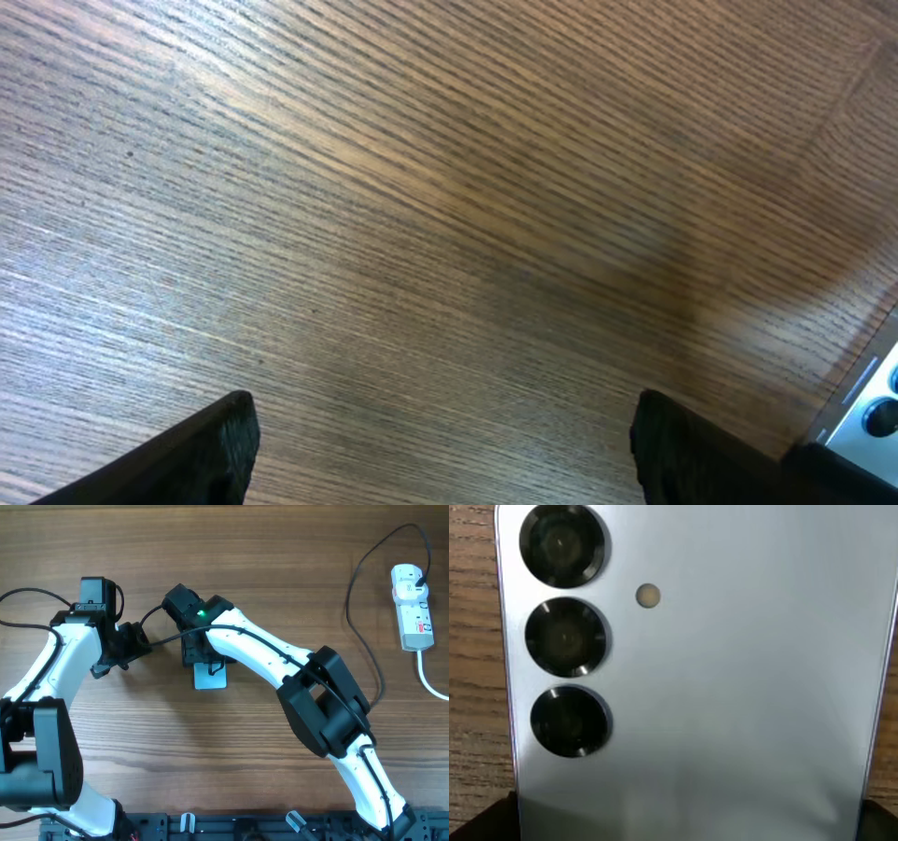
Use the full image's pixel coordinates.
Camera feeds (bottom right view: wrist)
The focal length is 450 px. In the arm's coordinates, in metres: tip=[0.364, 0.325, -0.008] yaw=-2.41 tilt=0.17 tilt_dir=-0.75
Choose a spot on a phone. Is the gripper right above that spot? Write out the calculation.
Phone: at (706, 661)
Spot straight below the gripper: (687, 823)
Gap right in the image ~ 0.003 m
Gap up in the image ~ 0.036 m
Image right, in the arm's axes = (cos(yaw), sin(yaw)) = (cos(-2.41), sin(-2.41)) = (-0.744, -0.668)
Image up, in the arm's axes = (-sin(yaw), cos(yaw)) = (0.668, -0.744)
Move = gap right * image right + gap up * image up = 0.003 * (-0.744, -0.668) + 0.036 * (0.668, -0.744) = (0.022, -0.029) m
Target = tip + move = (0.364, 0.325) + (0.022, -0.029) = (0.386, 0.296) m
Length of the move = sqrt(0.022**2 + (-0.029)**2) = 0.036 m
Lined up (within 0.02 m)? 0.036 >= 0.02, so no
